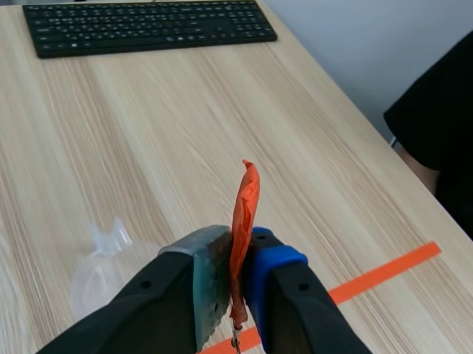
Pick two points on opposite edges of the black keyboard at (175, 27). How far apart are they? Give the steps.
Real span ≈ 40.4 cm
Edges: (29, 31), (270, 26)
Span in the image = sqrt((270 - 29)^2 + (31 - 26)^2) = 241 px
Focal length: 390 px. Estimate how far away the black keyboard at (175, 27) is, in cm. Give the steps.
Depth = focal length * real span / span in the image = 390 * 40.4 / 241 = 65.4 cm
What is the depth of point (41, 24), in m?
0.59
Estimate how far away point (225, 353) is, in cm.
40.7
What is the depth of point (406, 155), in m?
0.69
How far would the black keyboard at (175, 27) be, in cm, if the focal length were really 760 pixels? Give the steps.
Depth = focal length * real span / span in the image = 760 * 40.4 / 241 = 127.4 cm
